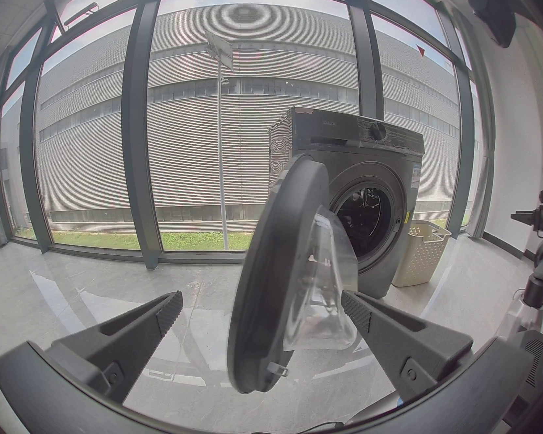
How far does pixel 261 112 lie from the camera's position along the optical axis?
92.4 centimetres

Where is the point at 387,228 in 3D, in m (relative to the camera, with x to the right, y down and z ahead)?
(0.489, 0.053, 0.645)

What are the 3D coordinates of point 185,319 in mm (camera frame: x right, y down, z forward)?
(-399, 495, 684)

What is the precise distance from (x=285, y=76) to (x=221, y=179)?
77.6 centimetres

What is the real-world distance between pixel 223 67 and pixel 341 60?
815mm

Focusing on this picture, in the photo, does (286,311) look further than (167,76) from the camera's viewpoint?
No

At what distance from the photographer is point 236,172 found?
3.353ft

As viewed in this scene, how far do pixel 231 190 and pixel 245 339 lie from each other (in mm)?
987

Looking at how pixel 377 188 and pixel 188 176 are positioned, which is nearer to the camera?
pixel 377 188

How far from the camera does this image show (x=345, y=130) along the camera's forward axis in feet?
1.52

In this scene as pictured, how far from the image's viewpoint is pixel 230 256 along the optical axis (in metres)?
1.16

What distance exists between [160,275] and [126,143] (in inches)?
33.46

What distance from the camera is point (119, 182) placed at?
0.90 metres

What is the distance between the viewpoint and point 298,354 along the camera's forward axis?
0.57 metres

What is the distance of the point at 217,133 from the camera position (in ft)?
3.05

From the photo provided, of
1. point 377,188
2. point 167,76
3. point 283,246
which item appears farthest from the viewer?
point 167,76

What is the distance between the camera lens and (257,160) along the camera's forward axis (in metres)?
1.02
